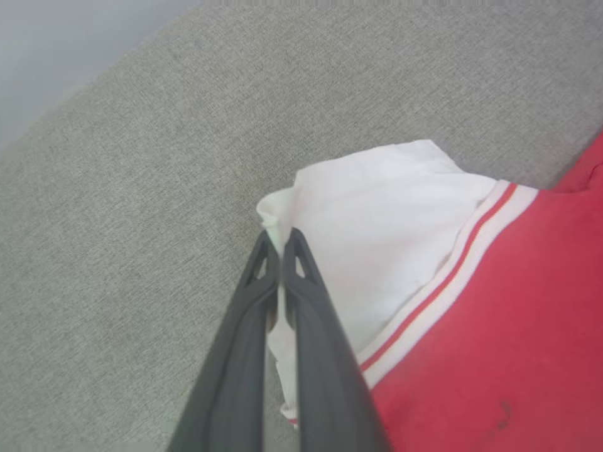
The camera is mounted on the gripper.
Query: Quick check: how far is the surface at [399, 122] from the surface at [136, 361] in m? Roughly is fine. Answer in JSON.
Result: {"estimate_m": 0.19}
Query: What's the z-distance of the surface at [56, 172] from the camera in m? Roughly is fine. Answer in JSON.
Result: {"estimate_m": 0.18}
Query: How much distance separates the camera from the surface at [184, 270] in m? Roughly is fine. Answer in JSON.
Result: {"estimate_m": 0.17}
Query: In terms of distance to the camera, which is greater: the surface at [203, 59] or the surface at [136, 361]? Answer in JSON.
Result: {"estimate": "surface at [203, 59]"}
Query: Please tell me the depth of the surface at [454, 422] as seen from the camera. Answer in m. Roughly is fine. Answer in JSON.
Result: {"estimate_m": 0.15}
